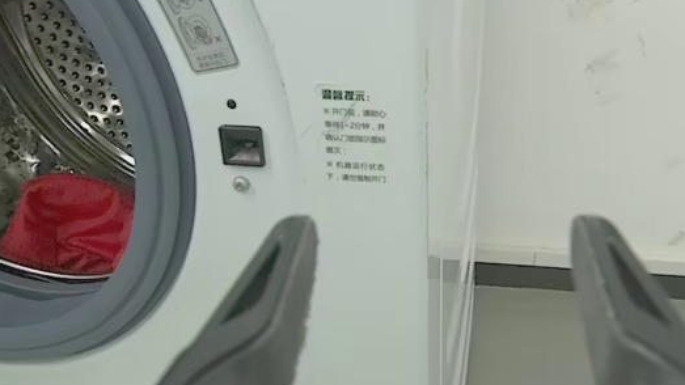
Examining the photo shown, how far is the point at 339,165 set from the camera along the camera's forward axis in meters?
0.320

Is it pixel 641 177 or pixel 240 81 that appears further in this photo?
pixel 641 177

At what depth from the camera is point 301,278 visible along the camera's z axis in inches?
4.02

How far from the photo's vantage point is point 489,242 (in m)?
1.015

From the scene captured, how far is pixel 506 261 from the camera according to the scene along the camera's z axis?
1019mm

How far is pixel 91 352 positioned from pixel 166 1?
0.832 ft

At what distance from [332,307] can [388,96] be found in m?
0.127

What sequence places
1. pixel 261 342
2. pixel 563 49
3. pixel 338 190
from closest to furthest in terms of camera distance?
pixel 261 342 → pixel 338 190 → pixel 563 49

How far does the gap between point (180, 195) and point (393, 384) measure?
16.3 centimetres

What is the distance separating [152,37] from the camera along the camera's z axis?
340 millimetres

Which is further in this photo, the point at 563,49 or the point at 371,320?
the point at 563,49

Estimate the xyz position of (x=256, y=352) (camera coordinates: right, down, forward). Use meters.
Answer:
(-0.011, 0.021, 0.085)

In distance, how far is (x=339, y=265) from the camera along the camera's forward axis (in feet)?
1.138

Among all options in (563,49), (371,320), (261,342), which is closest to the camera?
(261,342)

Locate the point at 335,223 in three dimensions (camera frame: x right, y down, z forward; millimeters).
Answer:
(-3, 15, 335)

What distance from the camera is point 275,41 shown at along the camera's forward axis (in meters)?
0.300

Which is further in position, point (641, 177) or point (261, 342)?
point (641, 177)

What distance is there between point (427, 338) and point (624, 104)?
2.106 ft

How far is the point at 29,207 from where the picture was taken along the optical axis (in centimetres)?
61.8

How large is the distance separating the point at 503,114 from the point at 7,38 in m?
0.629

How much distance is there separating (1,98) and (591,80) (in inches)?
28.73

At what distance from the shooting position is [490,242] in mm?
1015

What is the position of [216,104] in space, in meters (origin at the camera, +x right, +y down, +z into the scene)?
(-0.064, -0.046, 0.345)
